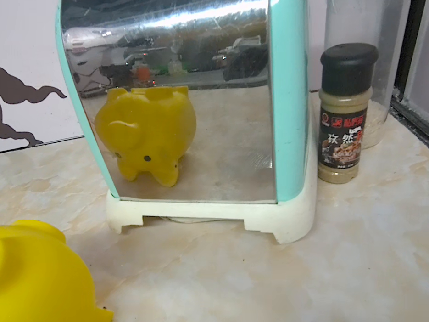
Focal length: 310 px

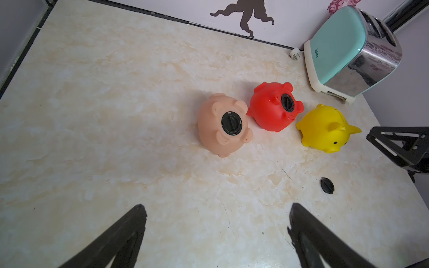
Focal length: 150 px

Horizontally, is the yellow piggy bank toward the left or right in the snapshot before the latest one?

left

